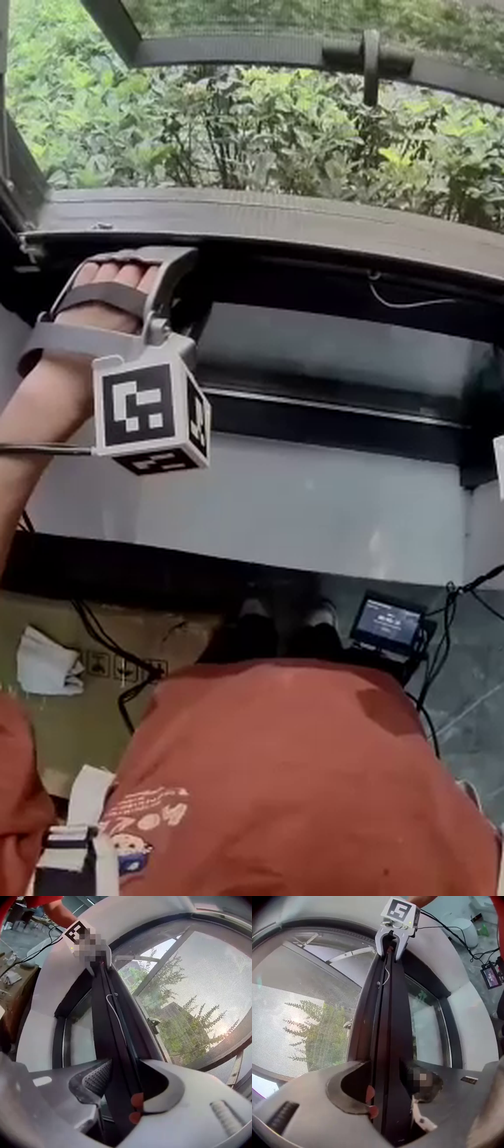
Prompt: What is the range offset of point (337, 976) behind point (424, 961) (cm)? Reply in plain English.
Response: About 12.0 cm further away.

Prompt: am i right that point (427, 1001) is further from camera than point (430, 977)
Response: yes

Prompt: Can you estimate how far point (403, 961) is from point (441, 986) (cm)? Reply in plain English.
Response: The distance is about 39.1 cm.

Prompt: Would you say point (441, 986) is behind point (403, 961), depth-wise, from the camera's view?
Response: yes

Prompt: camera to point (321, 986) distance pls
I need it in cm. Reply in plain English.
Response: That's 38.2 cm.

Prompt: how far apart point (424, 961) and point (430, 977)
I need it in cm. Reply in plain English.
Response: Around 14.7 cm.

